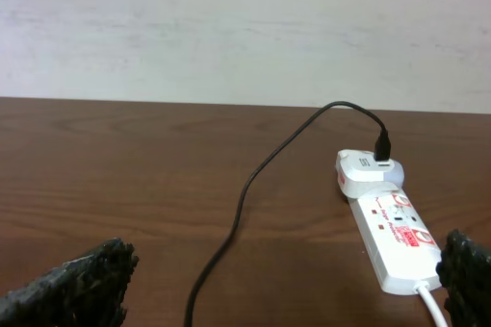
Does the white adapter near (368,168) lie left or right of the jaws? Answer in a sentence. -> To center on the white adapter near (368,168), the arm must translate right.
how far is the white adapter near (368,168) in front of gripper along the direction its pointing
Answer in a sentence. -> To be level with the white adapter near (368,168), the gripper must still advance 232 mm.
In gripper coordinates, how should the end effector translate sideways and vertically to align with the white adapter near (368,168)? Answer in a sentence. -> The sideways and vertical offset from the gripper's axis to the white adapter near (368,168) is 97 mm to the right and 87 mm down.
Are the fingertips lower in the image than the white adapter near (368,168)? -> Yes.
